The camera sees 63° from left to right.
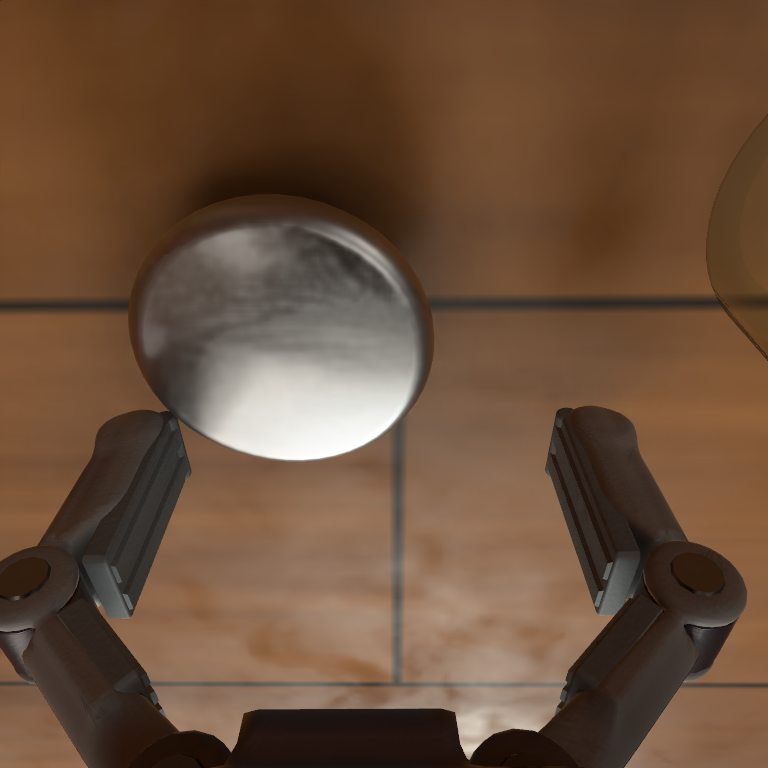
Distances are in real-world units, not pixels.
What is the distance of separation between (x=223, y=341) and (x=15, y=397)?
0.200 feet

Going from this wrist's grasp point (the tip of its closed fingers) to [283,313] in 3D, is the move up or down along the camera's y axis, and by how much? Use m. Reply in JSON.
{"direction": "up", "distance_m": 0.022}

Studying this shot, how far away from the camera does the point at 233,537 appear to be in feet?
0.52

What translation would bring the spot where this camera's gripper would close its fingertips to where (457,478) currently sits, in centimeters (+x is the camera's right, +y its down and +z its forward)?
(2.1, 1.2, 2.6)

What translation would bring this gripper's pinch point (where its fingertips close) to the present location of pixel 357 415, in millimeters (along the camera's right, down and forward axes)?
(-2, -5, -8)

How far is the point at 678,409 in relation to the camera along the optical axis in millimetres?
133

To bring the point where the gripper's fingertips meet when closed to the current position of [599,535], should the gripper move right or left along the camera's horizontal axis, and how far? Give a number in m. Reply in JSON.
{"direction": "right", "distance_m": 0.036}

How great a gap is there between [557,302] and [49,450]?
0.12 meters

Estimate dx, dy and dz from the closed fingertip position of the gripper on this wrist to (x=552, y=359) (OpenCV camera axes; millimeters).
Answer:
(37, -15, 6)

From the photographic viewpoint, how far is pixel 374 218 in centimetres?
10.9

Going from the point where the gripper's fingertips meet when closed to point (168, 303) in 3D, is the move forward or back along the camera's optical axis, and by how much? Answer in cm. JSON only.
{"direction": "back", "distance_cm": 2.1}

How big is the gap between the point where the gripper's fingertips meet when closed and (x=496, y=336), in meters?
0.03

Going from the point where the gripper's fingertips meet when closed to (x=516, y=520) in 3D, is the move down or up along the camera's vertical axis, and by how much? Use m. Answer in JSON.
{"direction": "down", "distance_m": 0.024}

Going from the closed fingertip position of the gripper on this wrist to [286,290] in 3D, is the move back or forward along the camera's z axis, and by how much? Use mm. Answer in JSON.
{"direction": "back", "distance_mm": 23}

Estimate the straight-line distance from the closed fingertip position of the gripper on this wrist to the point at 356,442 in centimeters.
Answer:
0.5

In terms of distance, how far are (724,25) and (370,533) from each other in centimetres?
12.5

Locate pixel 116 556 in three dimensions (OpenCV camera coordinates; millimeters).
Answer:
(-39, 25, 91)

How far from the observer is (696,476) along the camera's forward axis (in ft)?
0.48

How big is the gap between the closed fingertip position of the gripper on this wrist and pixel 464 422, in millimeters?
27

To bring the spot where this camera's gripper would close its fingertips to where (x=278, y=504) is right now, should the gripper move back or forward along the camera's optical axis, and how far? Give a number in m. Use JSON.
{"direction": "forward", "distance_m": 0.032}
